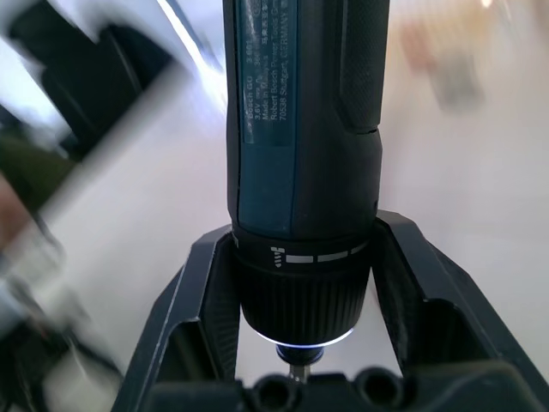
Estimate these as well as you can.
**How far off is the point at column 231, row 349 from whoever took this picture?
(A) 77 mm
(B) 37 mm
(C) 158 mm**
(A) 77 mm

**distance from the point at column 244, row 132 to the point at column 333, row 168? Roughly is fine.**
20 mm

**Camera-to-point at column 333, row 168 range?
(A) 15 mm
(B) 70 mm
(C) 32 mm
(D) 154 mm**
(B) 70 mm

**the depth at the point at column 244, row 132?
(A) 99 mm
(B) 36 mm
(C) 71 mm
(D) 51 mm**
(C) 71 mm

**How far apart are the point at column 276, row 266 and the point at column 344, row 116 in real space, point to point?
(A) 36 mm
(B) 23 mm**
(A) 36 mm

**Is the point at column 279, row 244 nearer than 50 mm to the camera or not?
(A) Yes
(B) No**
(B) No

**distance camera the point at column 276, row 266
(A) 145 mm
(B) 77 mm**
(B) 77 mm

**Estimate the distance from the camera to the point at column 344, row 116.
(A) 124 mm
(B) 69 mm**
(B) 69 mm

